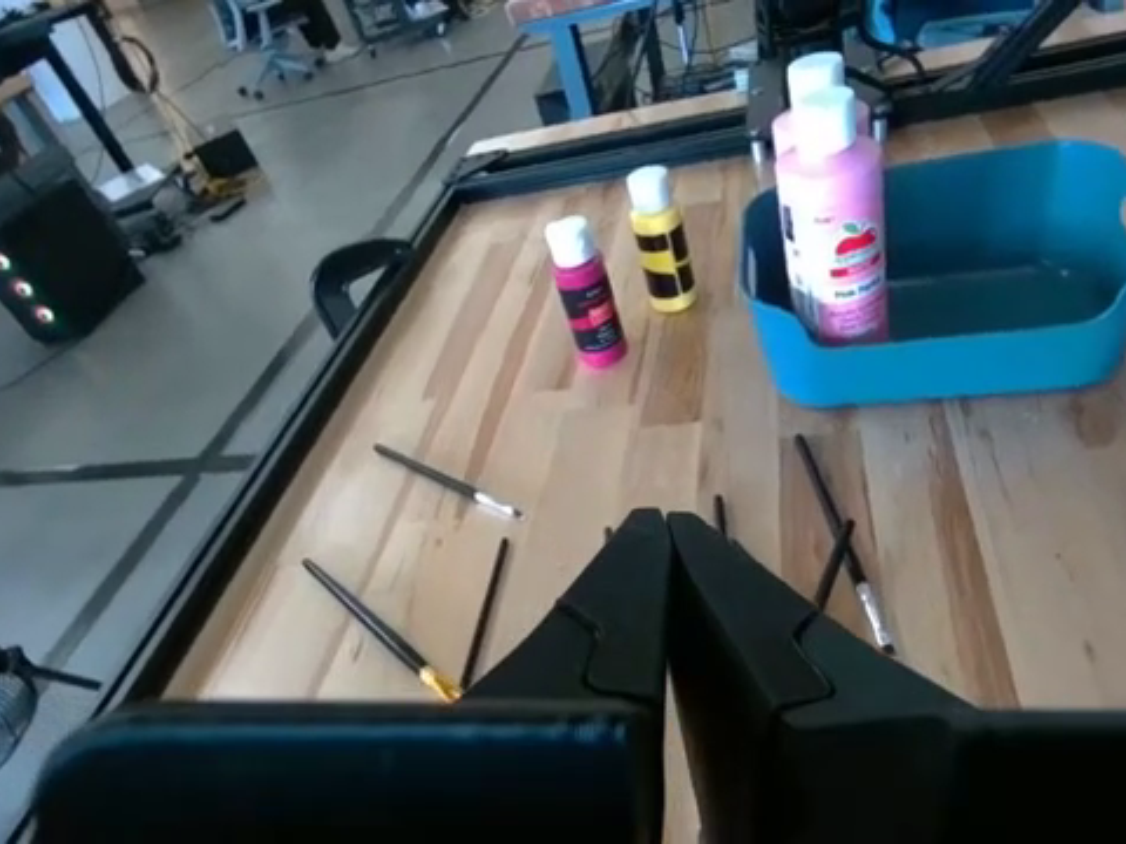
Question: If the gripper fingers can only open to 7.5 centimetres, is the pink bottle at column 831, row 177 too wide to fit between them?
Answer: No.

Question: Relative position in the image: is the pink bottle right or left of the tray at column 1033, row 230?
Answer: left

